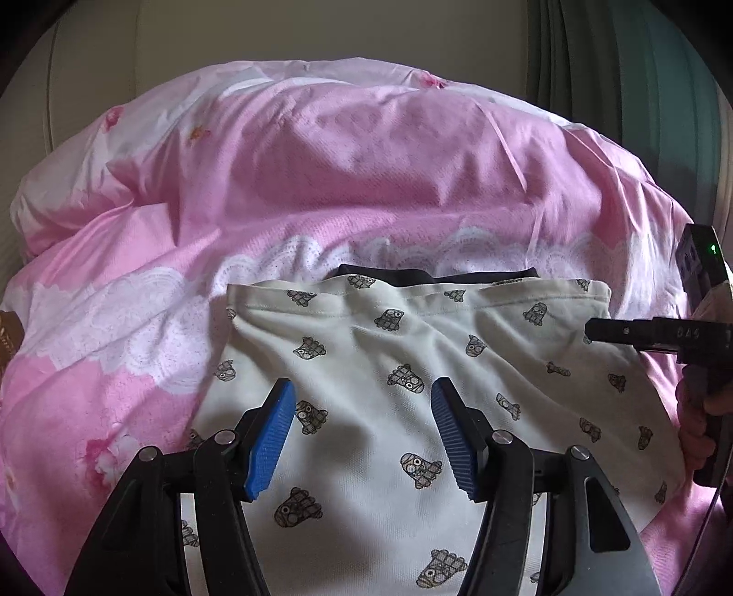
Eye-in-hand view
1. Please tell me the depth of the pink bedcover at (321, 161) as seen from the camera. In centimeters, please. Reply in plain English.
I'd estimate 25.2 cm.
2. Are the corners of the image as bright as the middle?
No, the corners are darkened, with the upper ones nearly black.
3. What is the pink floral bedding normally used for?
It is normally used to cover a bed and keep a sleeper warm.
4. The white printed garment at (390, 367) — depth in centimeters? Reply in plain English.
It's roughly 16.5 cm from the lens.
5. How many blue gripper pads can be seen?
There are two blue gripper pads.
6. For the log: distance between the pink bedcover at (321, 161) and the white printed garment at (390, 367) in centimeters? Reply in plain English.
Just about 21.1 cm.
